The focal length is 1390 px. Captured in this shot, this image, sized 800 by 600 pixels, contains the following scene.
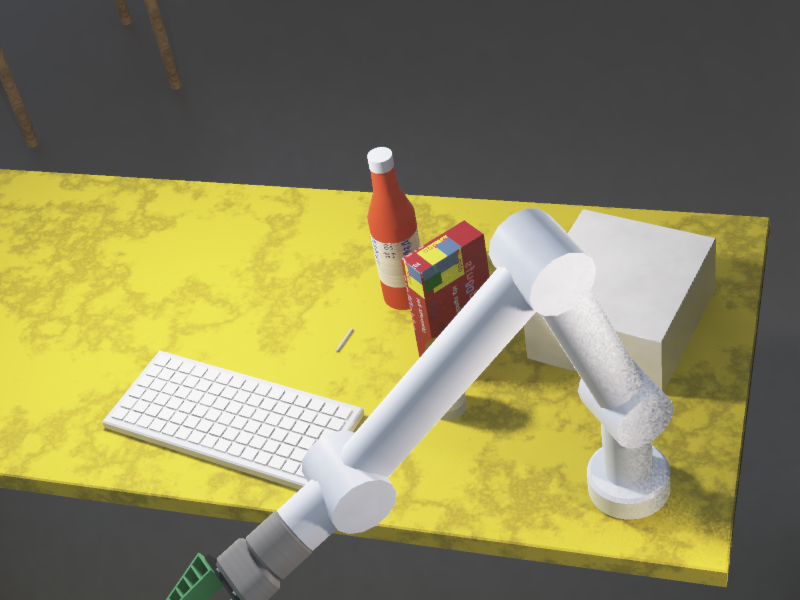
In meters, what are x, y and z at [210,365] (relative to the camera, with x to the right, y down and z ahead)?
(-0.240, 0.083, 1.754)

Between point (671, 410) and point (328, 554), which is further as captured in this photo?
point (328, 554)

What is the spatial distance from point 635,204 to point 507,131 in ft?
1.291

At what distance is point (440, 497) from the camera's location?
1567 mm

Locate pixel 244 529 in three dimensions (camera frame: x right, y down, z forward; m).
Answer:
(-0.271, 0.400, 2.417)

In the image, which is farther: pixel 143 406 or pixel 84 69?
pixel 84 69

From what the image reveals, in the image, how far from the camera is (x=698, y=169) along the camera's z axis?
2950mm

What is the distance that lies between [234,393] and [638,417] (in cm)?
54.0

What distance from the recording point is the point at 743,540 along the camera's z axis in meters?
2.256

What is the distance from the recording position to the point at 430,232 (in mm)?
1903

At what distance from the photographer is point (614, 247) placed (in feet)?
5.565

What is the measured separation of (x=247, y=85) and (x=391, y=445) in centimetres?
225.2

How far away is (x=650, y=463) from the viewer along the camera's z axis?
1488mm

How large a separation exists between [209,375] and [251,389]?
6.4 centimetres

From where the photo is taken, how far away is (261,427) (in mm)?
1660

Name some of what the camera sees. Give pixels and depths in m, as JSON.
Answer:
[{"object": "keyboard", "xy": [228, 417], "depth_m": 1.680}, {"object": "bottle", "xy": [390, 227], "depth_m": 1.703}]

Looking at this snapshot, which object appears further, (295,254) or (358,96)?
(358,96)

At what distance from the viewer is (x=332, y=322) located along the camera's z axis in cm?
180.0
